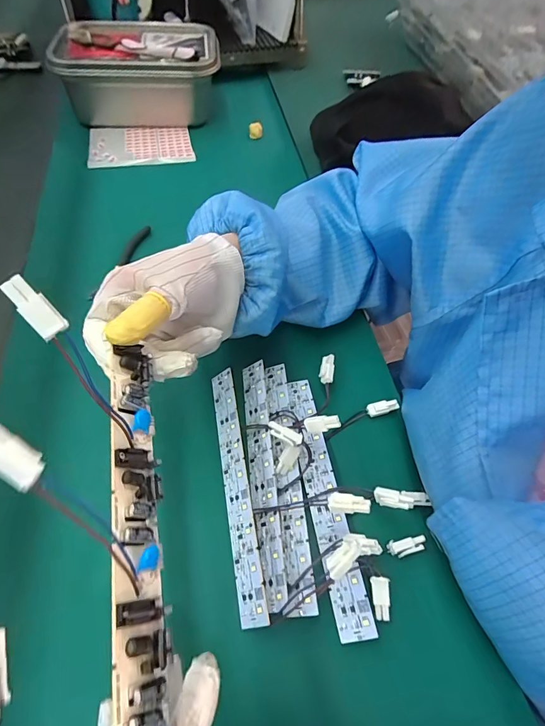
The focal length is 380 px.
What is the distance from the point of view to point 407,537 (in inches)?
11.13

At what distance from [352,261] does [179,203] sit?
1.478 feet

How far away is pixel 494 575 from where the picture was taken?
0.690 ft

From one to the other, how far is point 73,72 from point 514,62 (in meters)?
0.643

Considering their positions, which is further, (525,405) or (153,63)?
(153,63)

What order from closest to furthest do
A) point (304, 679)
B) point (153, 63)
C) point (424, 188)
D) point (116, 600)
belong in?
point (116, 600) → point (304, 679) → point (424, 188) → point (153, 63)

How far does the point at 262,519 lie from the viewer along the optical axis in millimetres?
277

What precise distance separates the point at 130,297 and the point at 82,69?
0.480 meters

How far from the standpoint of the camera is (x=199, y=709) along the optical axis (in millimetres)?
147

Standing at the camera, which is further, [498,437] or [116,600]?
[498,437]

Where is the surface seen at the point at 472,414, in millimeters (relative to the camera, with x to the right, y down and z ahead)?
(113, 30, 228)

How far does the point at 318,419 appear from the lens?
28.2 cm

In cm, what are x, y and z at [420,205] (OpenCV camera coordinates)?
(10.9, -11.7, 29.8)

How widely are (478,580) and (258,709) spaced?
16.6cm

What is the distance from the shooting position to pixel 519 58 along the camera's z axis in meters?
0.618

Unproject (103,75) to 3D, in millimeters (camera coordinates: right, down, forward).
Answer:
(-238, -398, 517)

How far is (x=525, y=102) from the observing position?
0.850 ft

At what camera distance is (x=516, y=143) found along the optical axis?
0.260m

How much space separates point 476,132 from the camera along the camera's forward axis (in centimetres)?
27.9

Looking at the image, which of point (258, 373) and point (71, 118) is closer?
point (258, 373)

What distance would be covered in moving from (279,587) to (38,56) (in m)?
1.066

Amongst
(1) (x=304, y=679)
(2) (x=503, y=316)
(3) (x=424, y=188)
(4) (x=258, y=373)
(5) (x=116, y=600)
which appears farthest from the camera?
(4) (x=258, y=373)

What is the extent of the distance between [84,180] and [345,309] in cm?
43.5
